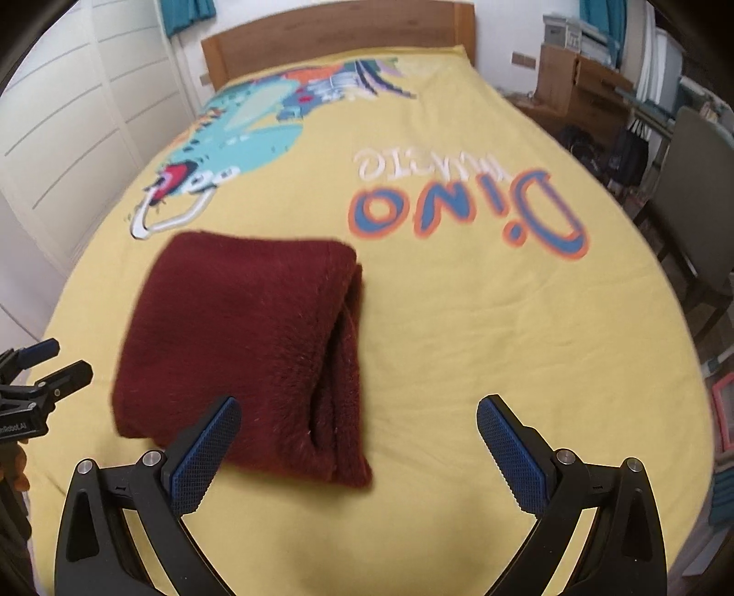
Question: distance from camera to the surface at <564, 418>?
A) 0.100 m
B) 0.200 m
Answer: B

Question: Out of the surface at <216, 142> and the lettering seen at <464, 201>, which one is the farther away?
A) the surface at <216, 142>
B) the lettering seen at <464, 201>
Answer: A

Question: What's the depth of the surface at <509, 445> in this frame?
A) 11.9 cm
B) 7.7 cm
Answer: B

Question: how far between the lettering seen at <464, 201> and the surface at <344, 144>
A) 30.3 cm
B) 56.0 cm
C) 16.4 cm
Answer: A

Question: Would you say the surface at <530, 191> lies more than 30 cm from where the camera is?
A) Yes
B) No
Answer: A

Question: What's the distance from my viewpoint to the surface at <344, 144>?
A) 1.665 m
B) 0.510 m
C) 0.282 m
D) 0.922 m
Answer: B

